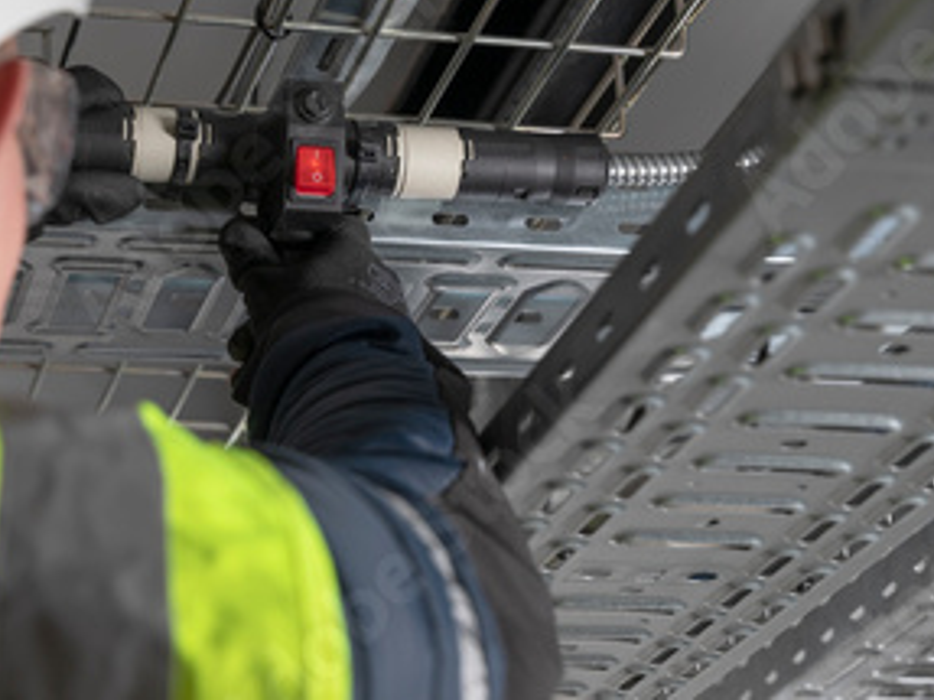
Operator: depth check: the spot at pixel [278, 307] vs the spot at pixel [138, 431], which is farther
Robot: the spot at pixel [278, 307]
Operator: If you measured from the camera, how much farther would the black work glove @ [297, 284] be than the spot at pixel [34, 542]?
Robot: 1.1 feet
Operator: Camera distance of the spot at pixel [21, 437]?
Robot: 4.6 feet
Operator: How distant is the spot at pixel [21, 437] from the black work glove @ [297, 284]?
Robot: 1.1 feet
